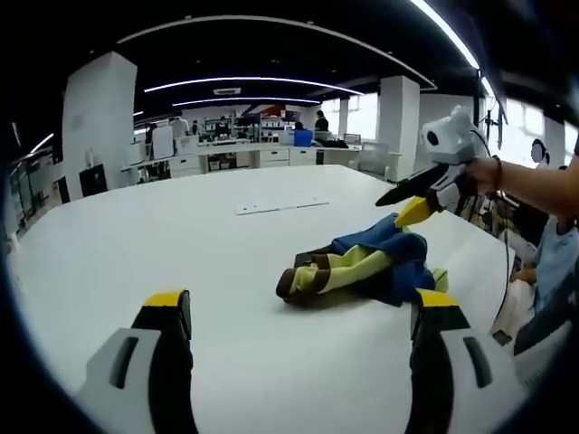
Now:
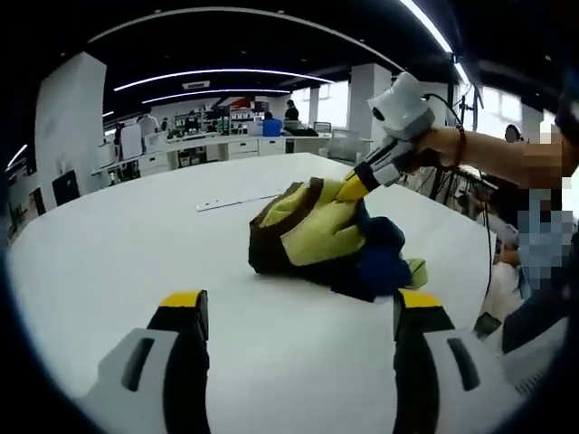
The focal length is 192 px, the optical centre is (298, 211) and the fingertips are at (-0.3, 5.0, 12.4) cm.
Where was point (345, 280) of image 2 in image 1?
[373, 287]
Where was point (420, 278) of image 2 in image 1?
[442, 288]
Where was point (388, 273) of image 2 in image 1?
[413, 282]
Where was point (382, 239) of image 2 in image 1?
[408, 249]
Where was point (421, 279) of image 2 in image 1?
[443, 288]
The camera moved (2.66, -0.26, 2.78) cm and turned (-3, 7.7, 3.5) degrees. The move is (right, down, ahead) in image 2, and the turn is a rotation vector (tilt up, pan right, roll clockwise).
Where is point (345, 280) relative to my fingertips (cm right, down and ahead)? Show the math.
In image 1: (373, 287)
Lens distortion: too large to triangulate
Depth ≈ 25.5 cm
Right of the camera ≈ 6.7 cm
Down from the camera ≈ 9.8 cm
From the fingertips = (right, down, depth) − fingertips = (6.7, 9.8, 25.5) − (-0.3, 5.0, 12.4) = (7.0, 4.8, 13.1) cm
Would the fingertips close on that exact spot? no
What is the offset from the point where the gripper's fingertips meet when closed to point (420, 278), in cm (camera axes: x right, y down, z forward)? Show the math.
In image 1: (442, 288)
Lens distortion: too large to triangulate
Depth ≈ 25.1 cm
Right of the camera ≈ 19.8 cm
Down from the camera ≈ 10.9 cm
From the fingertips = (right, down, depth) − fingertips = (19.8, 10.9, 25.1) − (-0.3, 5.0, 12.4) = (20.1, 5.9, 12.7) cm
Would the fingertips close on that exact spot? no
